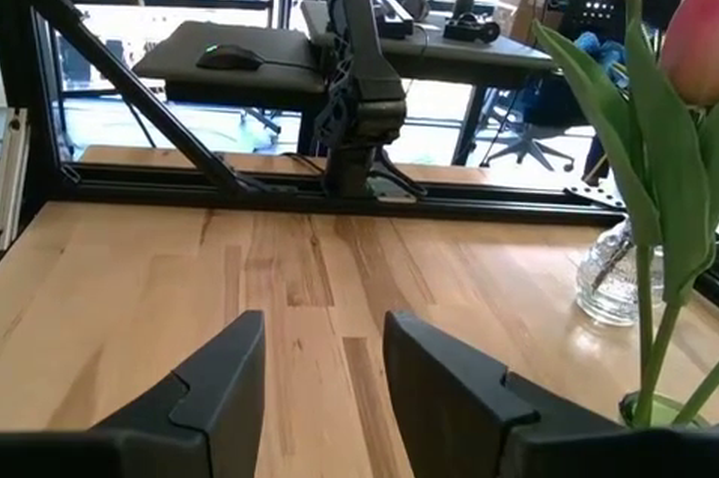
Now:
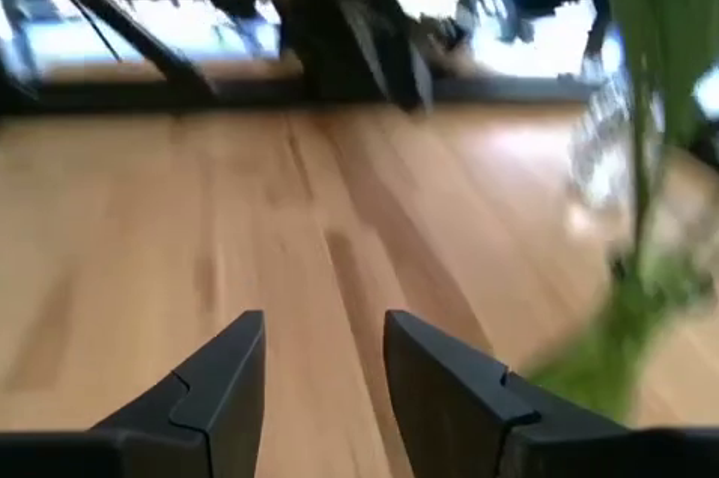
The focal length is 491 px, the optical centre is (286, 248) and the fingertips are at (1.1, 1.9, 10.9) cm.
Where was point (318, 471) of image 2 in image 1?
out of view
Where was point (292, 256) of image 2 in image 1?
[310, 356]
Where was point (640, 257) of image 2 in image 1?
[647, 397]
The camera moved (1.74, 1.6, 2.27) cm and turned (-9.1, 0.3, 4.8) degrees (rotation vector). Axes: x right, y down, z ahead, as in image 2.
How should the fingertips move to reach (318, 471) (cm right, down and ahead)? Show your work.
Match in image 1: out of view, so can't triangulate
Estimated depth ≈ 25.1 cm
Right of the camera = (x - centre x) * depth / focal length = (318 - 286) * 25.1 / 491 = 1.6 cm
Down from the camera = (y - centre y) * depth / focal length = (471 - 248) * 25.1 / 491 = 11.4 cm
Offset = (right, down, depth) - fingertips = (1.6, 11.4, 25.1) - (1.1, 1.9, 10.9) = (0.5, 9.5, 14.2) cm
Between the fingers? no
